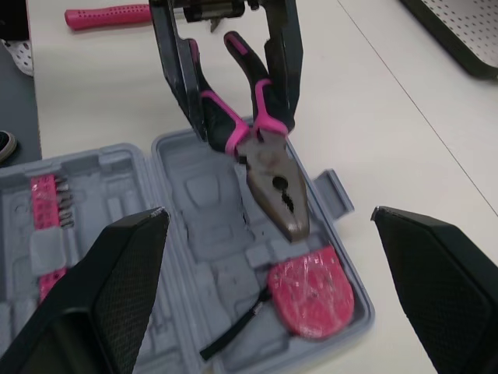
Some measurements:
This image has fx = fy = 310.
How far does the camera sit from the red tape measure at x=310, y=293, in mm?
The camera is 215 mm from the red tape measure at x=310, y=293.

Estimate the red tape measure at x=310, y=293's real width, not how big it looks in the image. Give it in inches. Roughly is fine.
Maybe 2 in.

